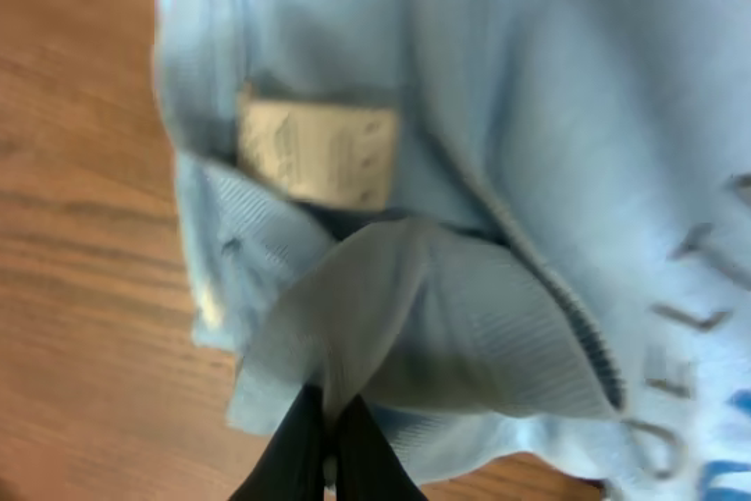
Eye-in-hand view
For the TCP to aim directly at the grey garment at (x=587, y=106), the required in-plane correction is 7cm right and 6cm up.
